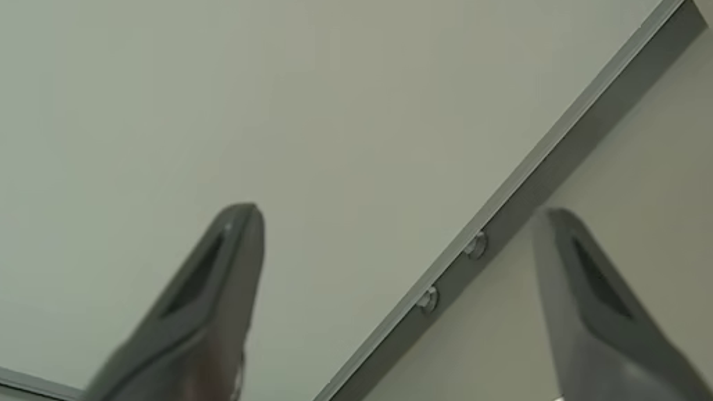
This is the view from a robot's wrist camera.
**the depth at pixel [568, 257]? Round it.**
The camera is 4 inches from pixel [568, 257].

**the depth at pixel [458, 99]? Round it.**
The camera is 27 inches from pixel [458, 99].

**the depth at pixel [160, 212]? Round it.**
The camera is 28 inches from pixel [160, 212].

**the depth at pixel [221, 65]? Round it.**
The camera is 25 inches from pixel [221, 65].

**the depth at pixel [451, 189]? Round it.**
The camera is 30 inches from pixel [451, 189].

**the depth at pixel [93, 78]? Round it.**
The camera is 25 inches from pixel [93, 78].

